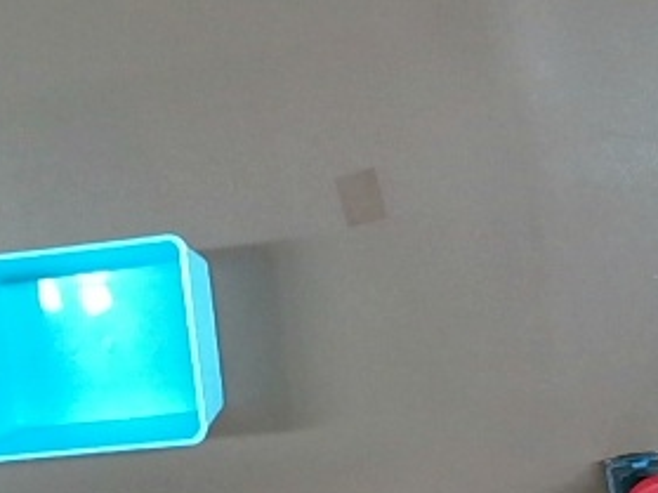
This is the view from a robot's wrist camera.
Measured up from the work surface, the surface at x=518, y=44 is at 0.0 cm.
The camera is 52.9 cm above the work surface.
